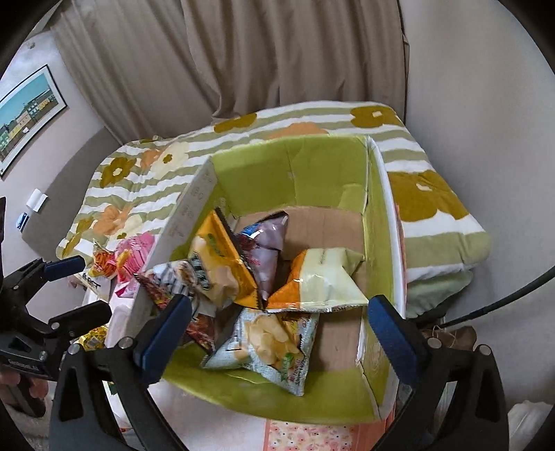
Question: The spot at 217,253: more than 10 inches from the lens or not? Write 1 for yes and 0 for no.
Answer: 0

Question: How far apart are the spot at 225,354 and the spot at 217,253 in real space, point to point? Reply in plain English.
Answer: In the real scene, the spot at 225,354 and the spot at 217,253 are separated by 4.0 inches, point to point.

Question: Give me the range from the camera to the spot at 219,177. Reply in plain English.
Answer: The distance from the camera to the spot at 219,177 comes out to 13.0 inches.

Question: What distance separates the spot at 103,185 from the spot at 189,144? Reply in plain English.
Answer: The spot at 103,185 and the spot at 189,144 are 25.7 inches apart.

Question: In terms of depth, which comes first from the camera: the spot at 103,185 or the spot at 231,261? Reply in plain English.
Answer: Measured from the camera, the closer of the spot at 103,185 and the spot at 231,261 is the spot at 231,261.

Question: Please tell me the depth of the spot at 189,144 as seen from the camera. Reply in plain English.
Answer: Relative to the camera, the spot at 189,144 sits at a depth of 41.3 inches.

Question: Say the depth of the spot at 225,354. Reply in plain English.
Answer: The distance between the lens and the spot at 225,354 is 7.4 inches.

